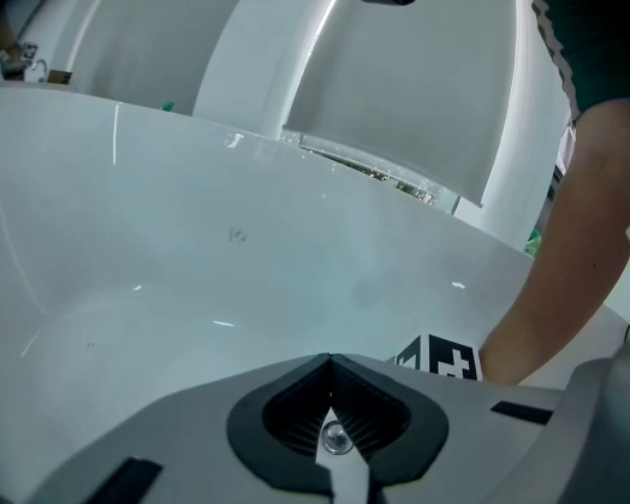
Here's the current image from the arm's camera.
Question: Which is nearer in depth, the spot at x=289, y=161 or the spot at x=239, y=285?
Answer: The spot at x=289, y=161, it seems.

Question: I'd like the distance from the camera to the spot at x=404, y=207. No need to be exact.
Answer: Roughly 13 inches.

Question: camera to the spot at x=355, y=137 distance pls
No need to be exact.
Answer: Roughly 21 inches from the viewpoint.

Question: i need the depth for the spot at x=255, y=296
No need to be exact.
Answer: Estimated at 16 inches.

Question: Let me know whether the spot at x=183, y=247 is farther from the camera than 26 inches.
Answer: Nope.

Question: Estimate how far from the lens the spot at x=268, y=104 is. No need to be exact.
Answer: Close to 16 inches.

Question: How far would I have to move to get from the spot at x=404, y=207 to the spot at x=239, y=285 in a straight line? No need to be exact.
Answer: I get 16 inches.

